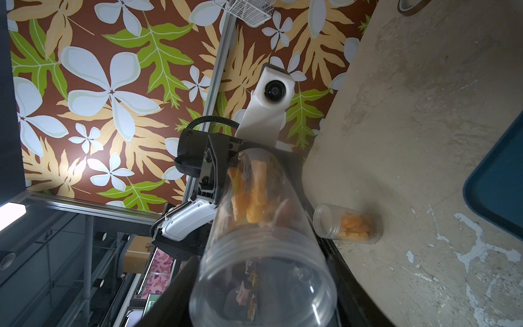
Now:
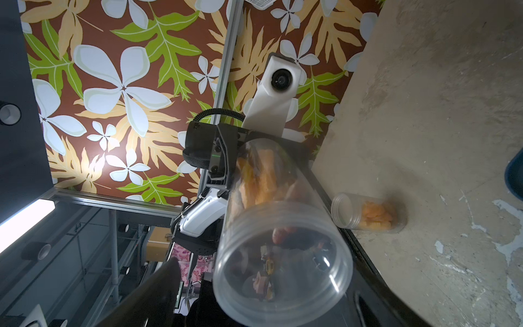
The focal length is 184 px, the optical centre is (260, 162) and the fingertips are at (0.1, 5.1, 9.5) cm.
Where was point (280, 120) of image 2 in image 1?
[273, 131]
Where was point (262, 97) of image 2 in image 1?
[255, 108]
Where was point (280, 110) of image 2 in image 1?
[274, 121]
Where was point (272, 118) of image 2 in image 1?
[266, 129]
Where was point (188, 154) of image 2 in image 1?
[180, 163]
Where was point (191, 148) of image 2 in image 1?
[184, 156]
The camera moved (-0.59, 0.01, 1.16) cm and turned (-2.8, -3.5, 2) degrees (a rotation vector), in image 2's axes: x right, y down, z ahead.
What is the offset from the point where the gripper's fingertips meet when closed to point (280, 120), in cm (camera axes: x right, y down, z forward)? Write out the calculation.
Match in image 1: (273, 131)
Lens distortion: small
Without the rotation = (273, 131) rotated by (2.8, 3.5, -2) degrees = (283, 121)
Shift in x = 283 − 280 = 3 px, too small to triangulate
Depth by eye ≈ 21.0 cm
Right of the camera ≈ 2.3 cm
Down from the camera ≈ -4.6 cm
From the fingertips = (right, down, depth) − fingertips = (2.3, -4.6, 21.0) − (0.1, 5.1, 9.5) = (2.2, -9.7, 11.5) cm
Between the fingers? no
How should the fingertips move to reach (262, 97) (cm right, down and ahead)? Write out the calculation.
Match in image 1: (255, 108)
Lens distortion: small
Without the rotation = (255, 108) rotated by (2.8, 3.5, -2) degrees = (264, 98)
Shift in x = 264 − 262 = 2 px, too small to triangulate
Depth by eye ≈ 19.6 cm
Right of the camera ≈ 0.2 cm
Down from the camera ≈ -6.5 cm
From the fingertips = (right, down, depth) − fingertips = (0.2, -6.5, 19.6) − (0.1, 5.1, 9.5) = (0.1, -11.6, 10.1) cm
Between the fingers? no
